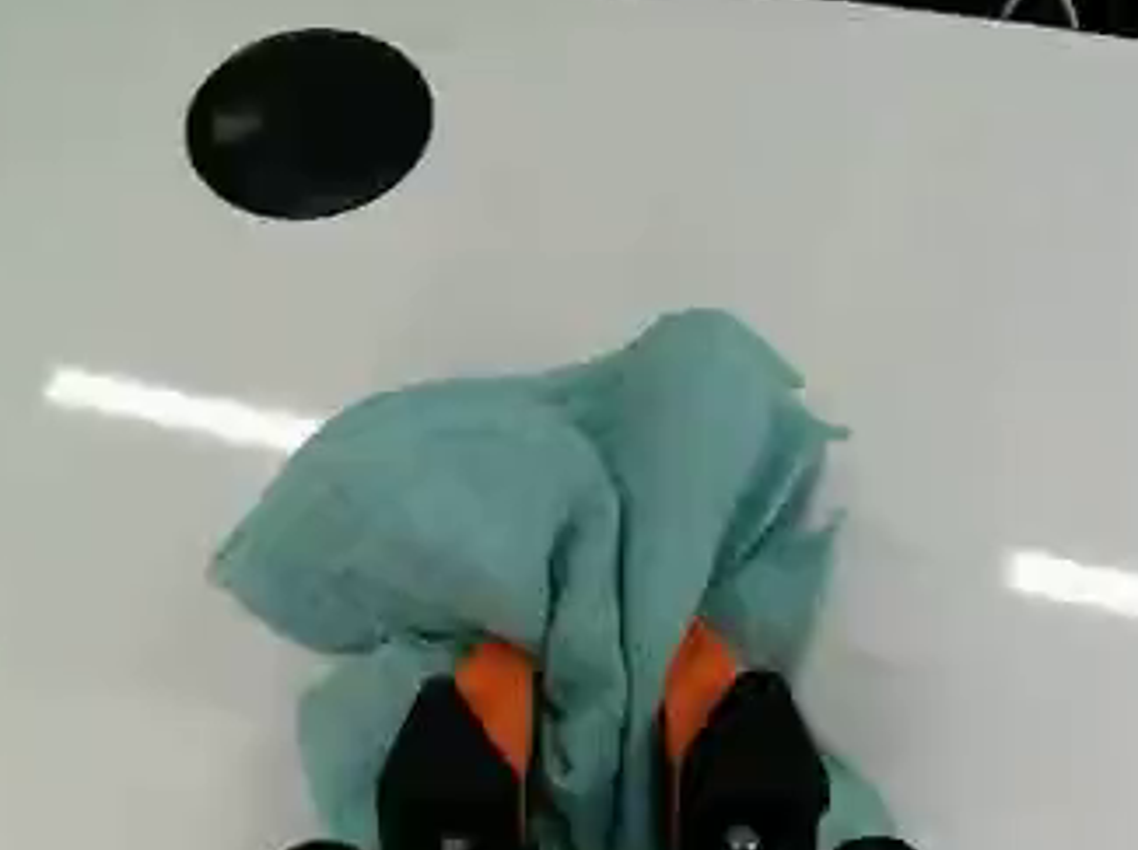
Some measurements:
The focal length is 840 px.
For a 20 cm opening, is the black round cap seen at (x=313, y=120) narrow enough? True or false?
true
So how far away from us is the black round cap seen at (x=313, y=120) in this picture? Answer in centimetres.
around 29.7 cm
